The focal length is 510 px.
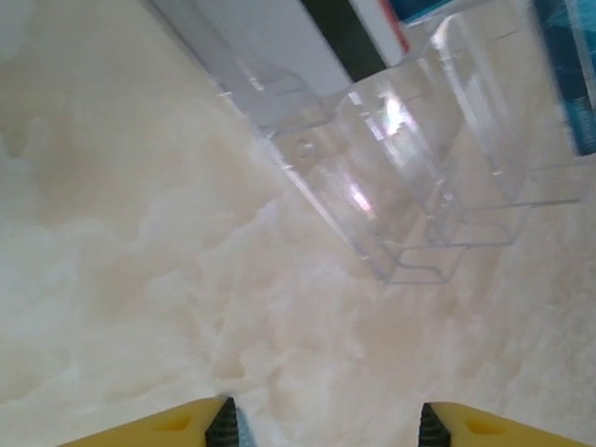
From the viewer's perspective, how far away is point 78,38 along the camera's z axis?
0.454 feet

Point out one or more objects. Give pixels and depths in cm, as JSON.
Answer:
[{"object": "stand", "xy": [424, 185], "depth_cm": 25.8}]

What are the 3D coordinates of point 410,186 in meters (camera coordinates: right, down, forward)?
(0.056, -0.018, 0.249)

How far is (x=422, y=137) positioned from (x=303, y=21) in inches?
4.77

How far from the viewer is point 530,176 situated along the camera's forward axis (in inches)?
13.85

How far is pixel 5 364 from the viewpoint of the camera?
0.428ft

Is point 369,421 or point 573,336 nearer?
point 369,421

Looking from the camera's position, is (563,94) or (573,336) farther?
(573,336)

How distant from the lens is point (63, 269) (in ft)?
0.456

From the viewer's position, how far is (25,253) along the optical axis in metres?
0.132

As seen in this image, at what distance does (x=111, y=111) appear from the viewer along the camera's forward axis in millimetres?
146

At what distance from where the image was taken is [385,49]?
6.00 inches

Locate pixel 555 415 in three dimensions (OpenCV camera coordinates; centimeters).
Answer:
(22.5, 16.8, 42.6)

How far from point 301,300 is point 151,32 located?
4.28 inches

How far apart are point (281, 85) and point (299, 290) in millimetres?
78

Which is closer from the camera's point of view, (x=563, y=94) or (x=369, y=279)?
(x=563, y=94)

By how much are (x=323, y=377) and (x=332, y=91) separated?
0.119 metres

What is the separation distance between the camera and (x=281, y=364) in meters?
0.196
